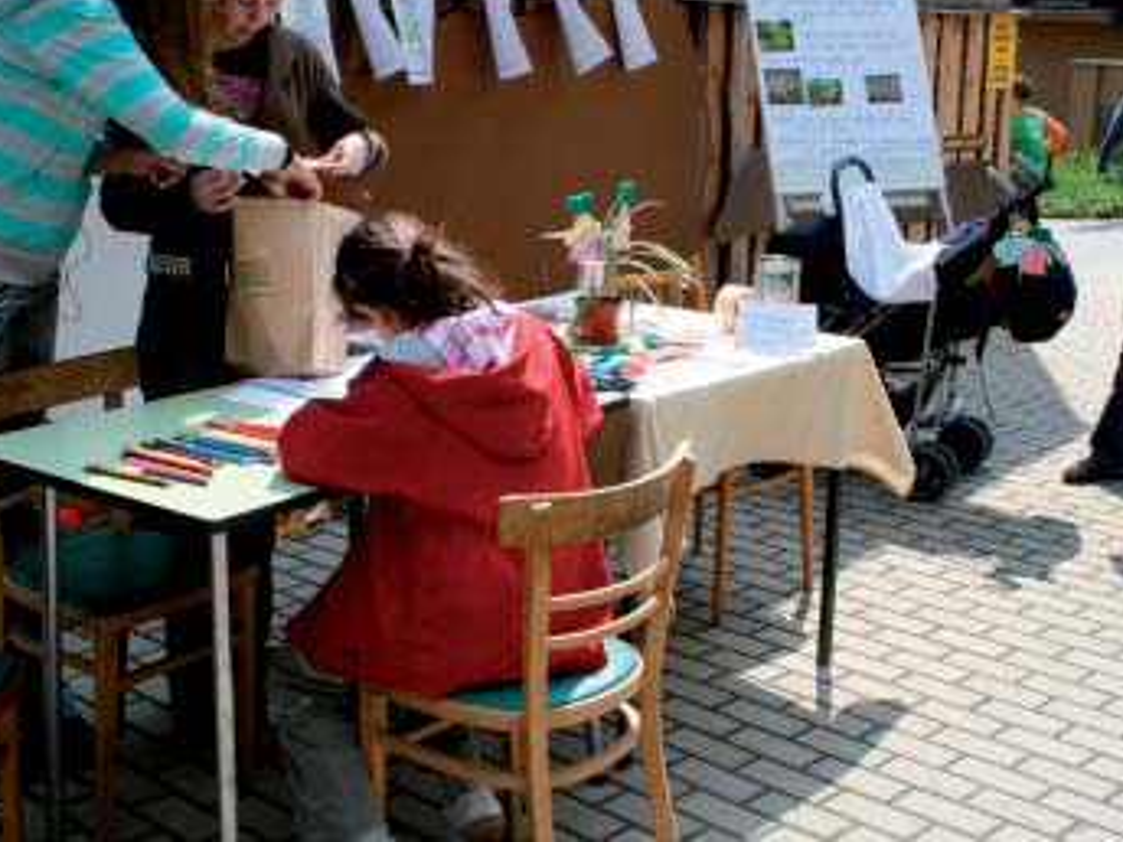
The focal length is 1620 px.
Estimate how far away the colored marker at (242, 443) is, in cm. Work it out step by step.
Opposite edges: (208, 435), (275, 450)
Physical size across the view ≈ 13.4 cm
Size in pixels = √((275 - 208)² + (450 - 435)²) = 69 px
Depth = focal length · physical size / size in pixels = 1620 · 13.4 / 69 = 314.6 cm
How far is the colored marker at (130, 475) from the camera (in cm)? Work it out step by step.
Opposite edges: (84, 466), (166, 483)
Physical size across the view ≈ 15.2 cm
Size in pixels = √((166 - 84)² + (483 - 466)²) = 84 px
Depth = focal length · physical size / size in pixels = 1620 · 15.2 / 84 = 293.1 cm
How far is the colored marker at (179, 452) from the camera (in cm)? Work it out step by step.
Opposite edges: (153, 440), (211, 468)
Physical size across the view ≈ 12.3 cm
Size in pixels = √((211 - 153)² + (468 - 440)²) = 64 px
Depth = focal length · physical size / size in pixels = 1620 · 12.3 / 64 = 311.3 cm
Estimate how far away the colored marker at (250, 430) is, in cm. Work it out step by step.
Opposite edges: (211, 426), (278, 435)
Physical size across the view ≈ 13.6 cm
Size in pixels = √((278 - 211)² + (435 - 426)²) = 68 px
Depth = focal length · physical size / size in pixels = 1620 · 13.6 / 68 = 324.0 cm
